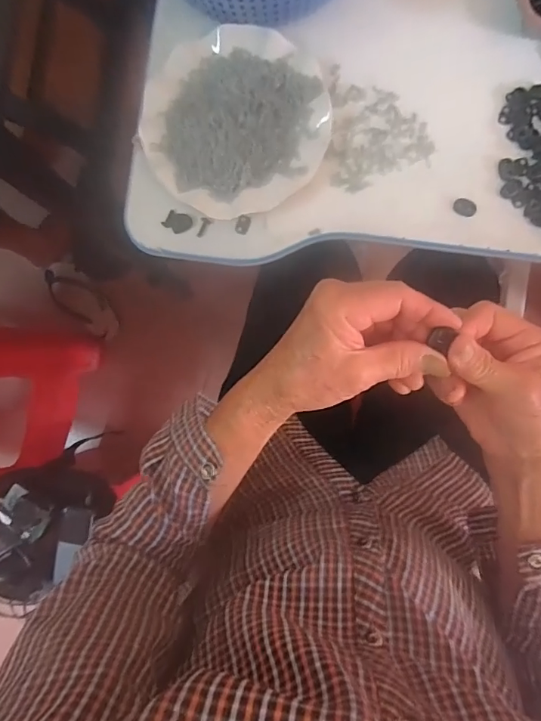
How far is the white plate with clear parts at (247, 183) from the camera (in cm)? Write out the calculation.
Endpoints: (229, 24), (229, 220)
True span ≈ 19.5 cm
Span in pixels = 220 - 24 = 196 px
Focal length ≈ 470 px
Distance from the camera = focal length · true span / span in pixels = 470 · 19.5 / 196 = 46.8 cm
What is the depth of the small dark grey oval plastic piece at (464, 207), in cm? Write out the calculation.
Endpoints: (452, 207), (476, 207)
True span ≈ 2.4 cm
Span in pixels = 476 - 452 = 24 px
Distance from the camera = focal length · true span / span in pixels = 470 · 2.4 / 24 = 47.0 cm
